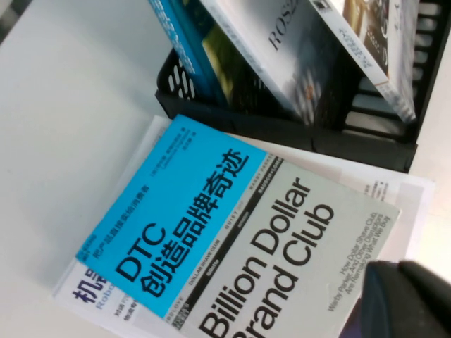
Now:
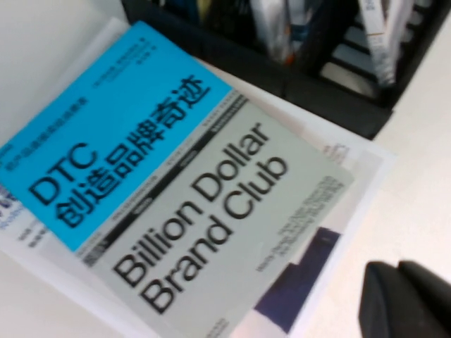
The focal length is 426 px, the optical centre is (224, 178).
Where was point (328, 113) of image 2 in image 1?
[359, 157]
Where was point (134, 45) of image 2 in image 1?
[178, 135]
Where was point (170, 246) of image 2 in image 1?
[244, 299]
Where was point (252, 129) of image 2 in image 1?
[293, 184]
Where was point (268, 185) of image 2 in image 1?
[320, 230]
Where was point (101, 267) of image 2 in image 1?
[188, 328]
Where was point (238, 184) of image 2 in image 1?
[292, 234]
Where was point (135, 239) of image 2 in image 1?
[213, 298]
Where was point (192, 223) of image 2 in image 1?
[259, 276]
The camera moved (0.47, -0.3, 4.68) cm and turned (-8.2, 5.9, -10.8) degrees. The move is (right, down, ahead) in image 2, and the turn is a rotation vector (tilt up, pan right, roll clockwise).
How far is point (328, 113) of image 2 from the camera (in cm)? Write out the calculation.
Same point in image 1: (359, 157)
Lens distortion: small
With the camera's turn undone = (359, 157) rotated by (8.2, -5.9, 10.8) degrees = (321, 118)
Shift in x = 321 - 328 = -7 px, too small to triangulate
Depth by eye ≈ 36.0 cm
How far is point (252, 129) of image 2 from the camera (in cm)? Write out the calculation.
Same point in image 1: (293, 184)
Lens distortion: small
With the camera's turn undone = (293, 184) rotated by (8.2, -5.9, 10.8) degrees = (252, 132)
Shift in y = 132 - 129 = 3 px, too small to triangulate
Depth by eye ≈ 34.4 cm
